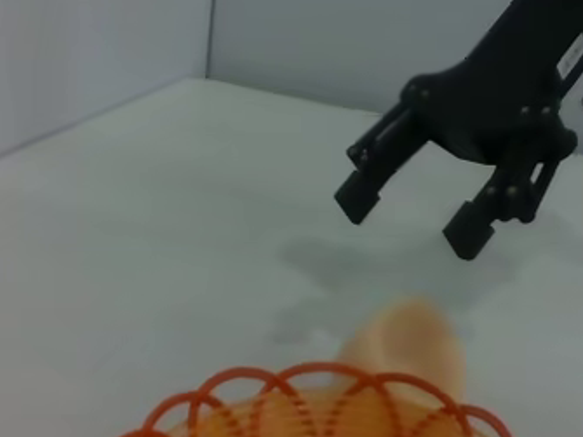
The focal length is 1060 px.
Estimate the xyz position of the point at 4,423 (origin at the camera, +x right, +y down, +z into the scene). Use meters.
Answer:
(-0.116, 0.083, 0.428)

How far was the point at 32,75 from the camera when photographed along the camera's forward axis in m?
0.72

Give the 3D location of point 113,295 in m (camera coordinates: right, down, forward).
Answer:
(-0.092, 0.040, 0.547)

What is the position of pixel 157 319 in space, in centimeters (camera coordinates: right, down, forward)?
(-6.7, 5.1, 52.9)

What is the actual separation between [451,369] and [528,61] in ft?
0.49

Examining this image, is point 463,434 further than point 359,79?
No

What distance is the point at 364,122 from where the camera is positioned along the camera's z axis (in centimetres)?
91.5

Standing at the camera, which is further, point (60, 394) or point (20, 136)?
point (20, 136)

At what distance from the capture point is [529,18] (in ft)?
1.65

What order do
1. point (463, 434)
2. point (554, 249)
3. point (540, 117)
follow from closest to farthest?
point (463, 434), point (540, 117), point (554, 249)

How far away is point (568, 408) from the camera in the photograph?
502 millimetres

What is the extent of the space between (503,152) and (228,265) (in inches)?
7.21

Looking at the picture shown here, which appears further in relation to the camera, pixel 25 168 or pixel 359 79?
pixel 359 79

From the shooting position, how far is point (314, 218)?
0.69 m

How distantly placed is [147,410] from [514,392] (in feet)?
0.59

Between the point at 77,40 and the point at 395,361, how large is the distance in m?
0.42

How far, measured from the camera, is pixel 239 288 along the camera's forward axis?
1.890 ft

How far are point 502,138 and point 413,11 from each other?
43.9cm

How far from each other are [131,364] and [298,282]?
134mm

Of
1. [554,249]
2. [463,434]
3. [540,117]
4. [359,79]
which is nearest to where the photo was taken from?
[463,434]

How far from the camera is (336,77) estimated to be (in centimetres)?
94.2

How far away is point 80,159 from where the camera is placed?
2.402ft

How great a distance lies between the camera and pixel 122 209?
65.8 centimetres
